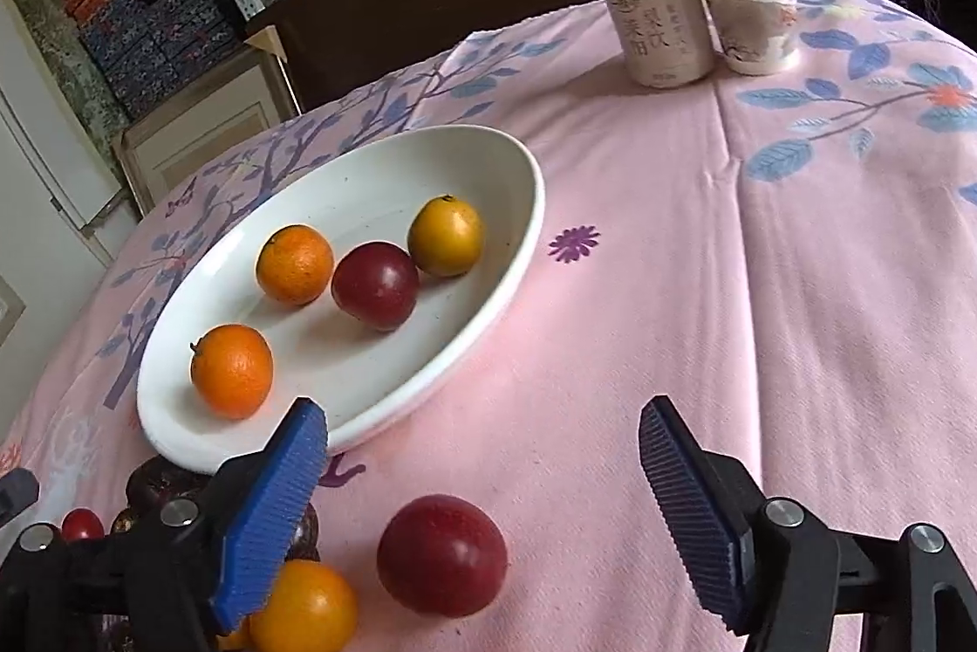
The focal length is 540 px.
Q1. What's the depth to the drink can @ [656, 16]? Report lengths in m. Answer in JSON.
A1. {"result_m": 0.300}

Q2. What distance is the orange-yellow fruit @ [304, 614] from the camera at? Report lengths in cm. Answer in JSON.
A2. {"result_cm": 13.6}

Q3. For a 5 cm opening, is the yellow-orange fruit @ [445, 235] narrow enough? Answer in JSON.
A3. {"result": true}

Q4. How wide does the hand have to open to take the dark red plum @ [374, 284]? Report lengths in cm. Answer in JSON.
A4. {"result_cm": 4.0}

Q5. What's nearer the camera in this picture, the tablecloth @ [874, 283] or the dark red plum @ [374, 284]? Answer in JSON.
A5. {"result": "tablecloth"}

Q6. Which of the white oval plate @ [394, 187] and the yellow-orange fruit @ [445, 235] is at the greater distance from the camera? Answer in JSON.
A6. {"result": "white oval plate"}

